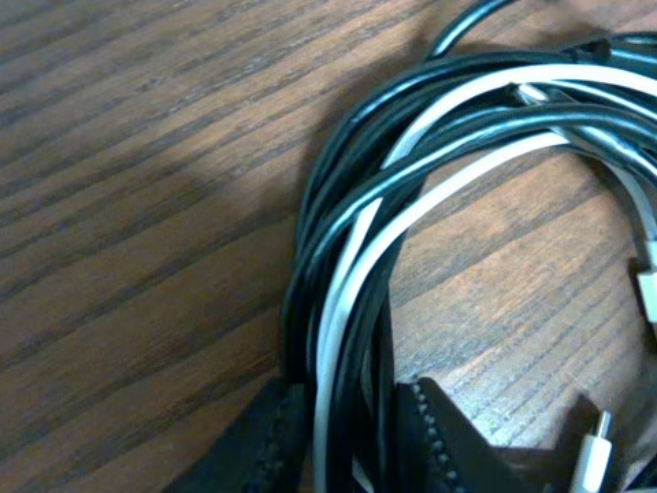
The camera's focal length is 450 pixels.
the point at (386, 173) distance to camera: 87 millimeters
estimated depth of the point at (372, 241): 90 millimeters
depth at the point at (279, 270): 104 millimeters
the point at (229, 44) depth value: 108 millimeters
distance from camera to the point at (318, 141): 109 millimeters
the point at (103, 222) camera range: 99 millimeters
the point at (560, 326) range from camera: 114 millimeters
